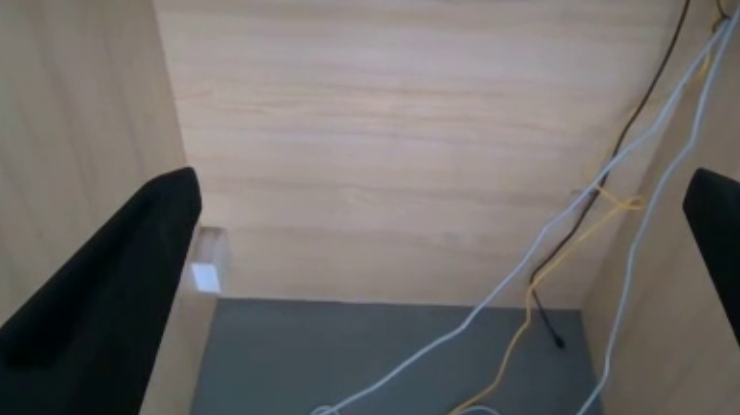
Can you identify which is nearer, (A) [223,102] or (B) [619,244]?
(A) [223,102]

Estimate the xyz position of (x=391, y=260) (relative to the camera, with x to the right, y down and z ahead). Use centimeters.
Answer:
(3.8, 9.7, 112.2)

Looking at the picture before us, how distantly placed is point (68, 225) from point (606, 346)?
86.6 centimetres

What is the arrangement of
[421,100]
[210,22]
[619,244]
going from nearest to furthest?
[210,22] → [421,100] → [619,244]

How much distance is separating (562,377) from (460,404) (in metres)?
0.199

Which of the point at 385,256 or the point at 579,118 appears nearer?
the point at 579,118

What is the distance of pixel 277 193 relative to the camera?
1.002m

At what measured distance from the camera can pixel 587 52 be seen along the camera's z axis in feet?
2.693

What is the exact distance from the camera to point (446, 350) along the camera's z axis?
3.768ft

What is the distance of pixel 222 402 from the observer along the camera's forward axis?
1.073 meters

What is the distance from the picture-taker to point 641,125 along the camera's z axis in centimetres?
89.2

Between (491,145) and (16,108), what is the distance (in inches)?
24.43

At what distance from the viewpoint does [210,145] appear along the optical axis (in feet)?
3.047

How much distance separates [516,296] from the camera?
1187 millimetres

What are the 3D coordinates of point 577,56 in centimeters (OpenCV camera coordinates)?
(27.6, -19.9, 82.6)

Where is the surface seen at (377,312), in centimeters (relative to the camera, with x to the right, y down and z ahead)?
(1.5, 20.0, 118.9)

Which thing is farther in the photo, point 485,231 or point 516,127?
point 485,231

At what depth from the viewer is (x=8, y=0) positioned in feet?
1.628

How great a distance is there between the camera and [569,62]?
0.833 metres

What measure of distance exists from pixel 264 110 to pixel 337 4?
0.629 feet

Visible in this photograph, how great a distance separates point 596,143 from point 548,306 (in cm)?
40.1

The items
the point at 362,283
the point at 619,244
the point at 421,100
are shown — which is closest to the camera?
the point at 421,100

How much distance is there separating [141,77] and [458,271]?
642 mm
